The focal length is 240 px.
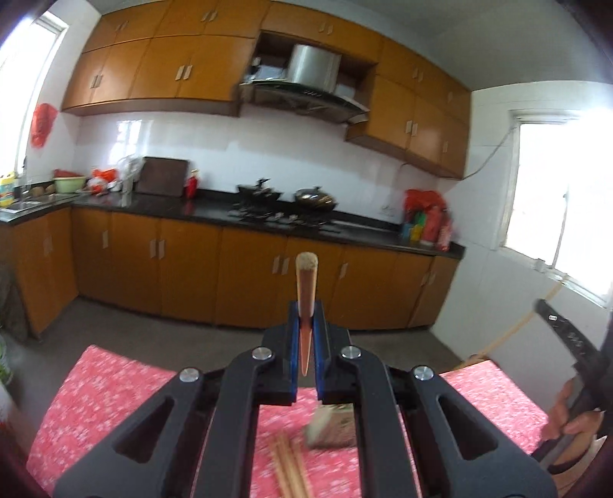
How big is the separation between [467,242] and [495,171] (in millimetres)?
694

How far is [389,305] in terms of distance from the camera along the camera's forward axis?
169.9 centimetres

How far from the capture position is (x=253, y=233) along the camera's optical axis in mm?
1300

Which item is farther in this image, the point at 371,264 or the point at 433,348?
the point at 433,348

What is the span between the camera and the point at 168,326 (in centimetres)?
131.1

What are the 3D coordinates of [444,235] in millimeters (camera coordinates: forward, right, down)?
(1746, 1179, -125)

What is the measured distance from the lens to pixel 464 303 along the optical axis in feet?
5.414

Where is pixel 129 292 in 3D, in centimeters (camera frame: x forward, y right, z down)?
(121.6, -116.4, 28.2)

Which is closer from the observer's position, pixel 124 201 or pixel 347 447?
pixel 347 447

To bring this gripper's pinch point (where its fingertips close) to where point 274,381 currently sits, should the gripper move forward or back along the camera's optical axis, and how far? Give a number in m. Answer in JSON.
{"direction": "back", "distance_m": 0.066}

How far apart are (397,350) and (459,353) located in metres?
0.634

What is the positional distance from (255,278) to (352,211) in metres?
1.063

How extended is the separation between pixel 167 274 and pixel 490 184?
8.207 feet

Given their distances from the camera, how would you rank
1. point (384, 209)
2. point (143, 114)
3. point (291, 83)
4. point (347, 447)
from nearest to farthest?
point (347, 447) < point (291, 83) < point (143, 114) < point (384, 209)

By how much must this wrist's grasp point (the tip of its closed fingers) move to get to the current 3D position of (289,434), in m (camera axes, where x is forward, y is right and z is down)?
(0.191, -0.028, 0.291)

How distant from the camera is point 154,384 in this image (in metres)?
0.332

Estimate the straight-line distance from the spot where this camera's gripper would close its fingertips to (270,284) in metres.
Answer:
1.318

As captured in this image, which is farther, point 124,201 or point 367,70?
point 367,70

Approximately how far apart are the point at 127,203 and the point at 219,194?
2.363 feet

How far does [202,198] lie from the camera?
1.667 m

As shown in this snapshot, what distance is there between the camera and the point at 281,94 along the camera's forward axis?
1.253 m

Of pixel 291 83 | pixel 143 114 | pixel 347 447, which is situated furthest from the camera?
pixel 143 114

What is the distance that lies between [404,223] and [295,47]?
1.737 meters

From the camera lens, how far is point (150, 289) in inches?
49.03

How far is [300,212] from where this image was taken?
1602mm

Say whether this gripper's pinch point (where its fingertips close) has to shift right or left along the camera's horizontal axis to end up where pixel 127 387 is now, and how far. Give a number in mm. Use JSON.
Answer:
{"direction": "left", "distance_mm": 341}

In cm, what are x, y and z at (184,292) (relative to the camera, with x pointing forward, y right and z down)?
(130.7, -75.1, 26.0)
